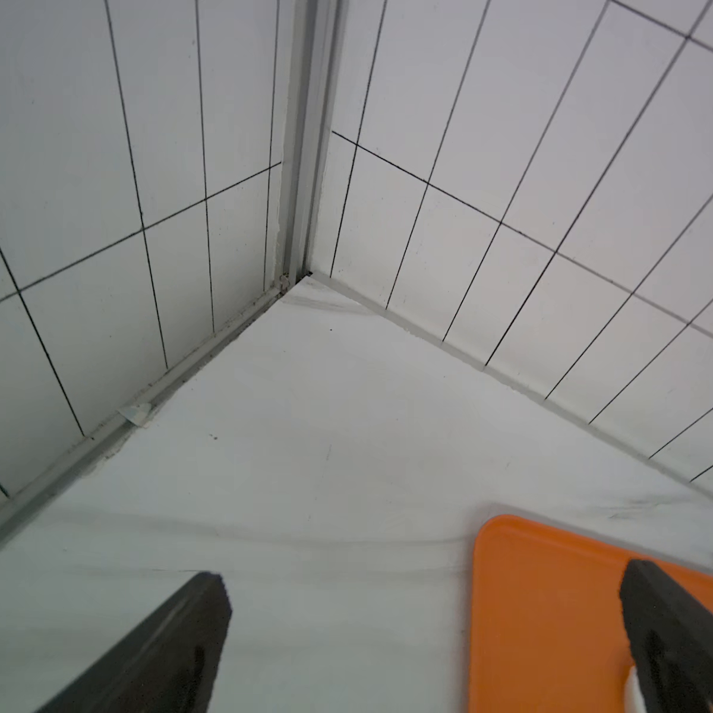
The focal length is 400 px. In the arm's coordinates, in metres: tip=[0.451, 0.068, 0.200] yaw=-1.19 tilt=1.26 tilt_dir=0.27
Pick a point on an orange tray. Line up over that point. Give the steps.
Orange tray: at (550, 659)
Where the gripper would land: (282, 690)
Gap right in the picture ≈ 0.178 m
Gap up in the picture ≈ 0.022 m
Picture right, in the arm's axes = (cos(yaw), sin(yaw)) = (cos(-1.19), sin(-1.19)) = (0.372, -0.928)
Picture up, in the arm's axes = (-sin(yaw), cos(yaw)) = (0.928, 0.372)
Move = gap right * picture right + gap up * picture up = 0.178 * (0.372, -0.928) + 0.022 * (0.928, 0.372) = (0.087, -0.157) m
Target = tip + move = (0.451, 0.068) + (0.087, -0.157) = (0.538, -0.089) m
Distance to move = sqrt(0.087^2 + (-0.157)^2) = 0.179 m
Lined up before moving (within 0.02 m)? 0.179 >= 0.02, so no
